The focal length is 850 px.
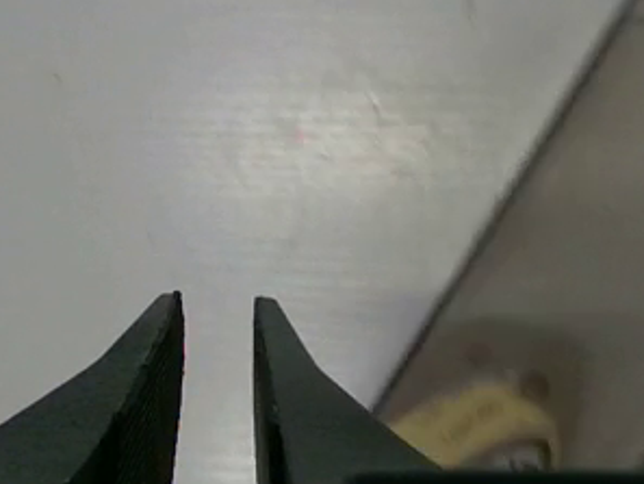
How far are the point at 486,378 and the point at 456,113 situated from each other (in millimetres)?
81

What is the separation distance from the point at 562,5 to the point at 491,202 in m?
0.06

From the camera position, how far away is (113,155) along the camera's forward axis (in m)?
0.28

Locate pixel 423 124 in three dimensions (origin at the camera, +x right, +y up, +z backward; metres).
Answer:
(0.031, 0.036, -0.265)

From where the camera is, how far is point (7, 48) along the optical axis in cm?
28.9

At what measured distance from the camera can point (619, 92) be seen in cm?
25.3

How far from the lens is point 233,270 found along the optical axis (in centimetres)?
27.8

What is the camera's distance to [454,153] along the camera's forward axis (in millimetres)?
264

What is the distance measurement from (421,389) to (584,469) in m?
0.05

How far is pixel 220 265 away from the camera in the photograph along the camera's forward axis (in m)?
0.28

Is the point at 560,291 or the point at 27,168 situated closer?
the point at 560,291

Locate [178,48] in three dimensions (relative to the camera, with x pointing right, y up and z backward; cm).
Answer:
(-4.8, 6.4, -27.7)

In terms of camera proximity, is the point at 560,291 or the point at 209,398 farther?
the point at 209,398

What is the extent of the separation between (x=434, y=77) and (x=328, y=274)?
0.07 m

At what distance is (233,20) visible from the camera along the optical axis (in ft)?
0.90

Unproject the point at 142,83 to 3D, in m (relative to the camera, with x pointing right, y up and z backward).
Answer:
(-0.061, 0.053, -0.281)

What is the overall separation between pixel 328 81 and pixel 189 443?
0.13m

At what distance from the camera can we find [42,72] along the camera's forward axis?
0.29 meters

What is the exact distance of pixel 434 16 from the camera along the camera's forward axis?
10.32 inches

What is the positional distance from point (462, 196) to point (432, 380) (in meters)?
0.06

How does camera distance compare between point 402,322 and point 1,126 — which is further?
point 1,126
